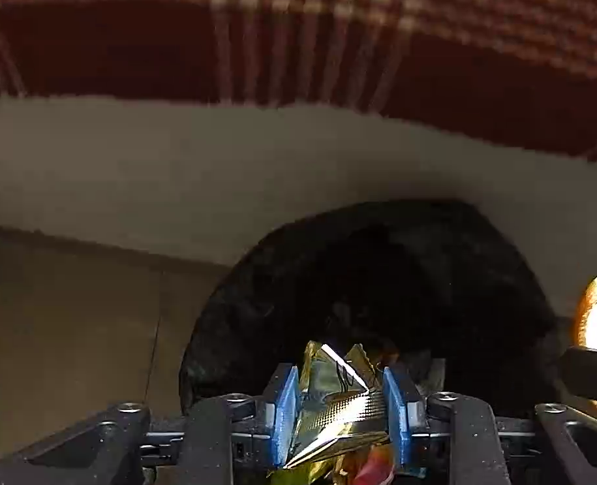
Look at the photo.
more distant: the crumpled gold foil wrapper seen at [338, 405] or the black trash bin seen at [374, 265]: black trash bin
deeper of the surface at [528, 143] and the surface at [372, 269]: surface at [372, 269]
distance the surface at [117, 459] to the black trash bin seen at [374, 265] (cm): 35.8
the surface at [528, 143]–the crumpled gold foil wrapper seen at [338, 405] distance (cm): 18.5
